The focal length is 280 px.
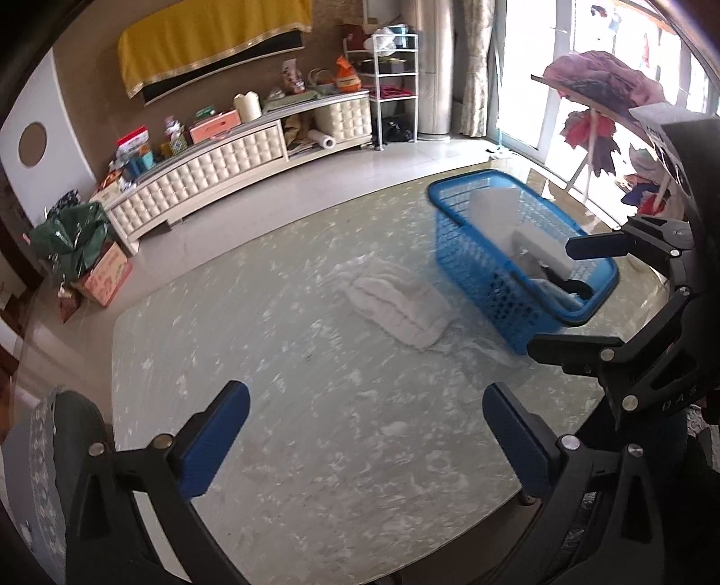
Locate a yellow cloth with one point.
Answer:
(211, 40)

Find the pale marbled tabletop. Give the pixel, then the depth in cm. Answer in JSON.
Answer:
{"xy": [314, 427], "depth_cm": 28.4}

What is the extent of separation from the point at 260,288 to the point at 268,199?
1.058 m

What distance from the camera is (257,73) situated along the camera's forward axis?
106.3cm

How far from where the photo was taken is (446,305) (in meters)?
0.351

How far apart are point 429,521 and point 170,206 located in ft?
5.176

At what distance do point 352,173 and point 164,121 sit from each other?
1.086m

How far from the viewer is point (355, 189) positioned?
1.296 metres

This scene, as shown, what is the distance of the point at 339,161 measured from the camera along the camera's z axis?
4.890 ft

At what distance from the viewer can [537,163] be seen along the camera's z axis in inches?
58.51

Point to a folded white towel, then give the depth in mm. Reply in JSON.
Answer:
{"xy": [398, 306], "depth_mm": 351}

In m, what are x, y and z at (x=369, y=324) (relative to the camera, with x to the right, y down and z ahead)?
(0.011, 0.031, 0.360)

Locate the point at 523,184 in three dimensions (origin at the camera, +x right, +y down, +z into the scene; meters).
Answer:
(0.244, -0.174, 0.338)

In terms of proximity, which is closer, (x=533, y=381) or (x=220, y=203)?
(x=533, y=381)

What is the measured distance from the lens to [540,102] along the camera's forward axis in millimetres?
1185

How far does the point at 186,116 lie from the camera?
102.6 centimetres

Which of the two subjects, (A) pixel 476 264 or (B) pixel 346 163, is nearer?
(A) pixel 476 264

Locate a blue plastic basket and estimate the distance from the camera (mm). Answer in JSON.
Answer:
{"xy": [490, 266], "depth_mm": 281}

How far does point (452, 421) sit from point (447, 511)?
10.6 cm

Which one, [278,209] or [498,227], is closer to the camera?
[498,227]

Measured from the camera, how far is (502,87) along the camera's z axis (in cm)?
132.1
